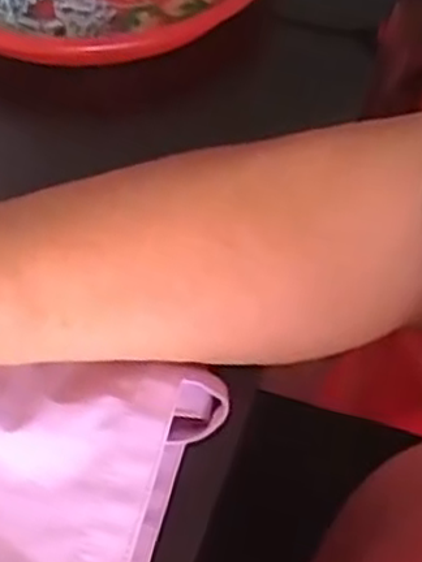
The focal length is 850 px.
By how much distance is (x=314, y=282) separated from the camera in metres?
0.321

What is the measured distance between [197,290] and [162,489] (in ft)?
0.246

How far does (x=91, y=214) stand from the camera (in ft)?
0.977

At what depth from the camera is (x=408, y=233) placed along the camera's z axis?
32.6cm

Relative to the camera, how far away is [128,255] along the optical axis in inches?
11.79

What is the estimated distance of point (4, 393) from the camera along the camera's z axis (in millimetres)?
314

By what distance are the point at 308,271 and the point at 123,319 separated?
0.070 metres

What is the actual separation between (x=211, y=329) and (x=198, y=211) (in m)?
0.044

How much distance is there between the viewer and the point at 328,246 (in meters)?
0.317

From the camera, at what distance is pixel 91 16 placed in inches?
19.30

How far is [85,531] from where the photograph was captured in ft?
0.968

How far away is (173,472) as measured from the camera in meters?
0.325

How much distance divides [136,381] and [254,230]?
0.236 feet

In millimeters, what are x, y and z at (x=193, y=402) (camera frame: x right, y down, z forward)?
(-7, 45, 329)

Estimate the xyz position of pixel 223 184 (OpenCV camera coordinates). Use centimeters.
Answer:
(0.4, -3.6, 31.4)

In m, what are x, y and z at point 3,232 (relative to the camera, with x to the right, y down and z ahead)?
(-0.071, -0.017, 0.287)
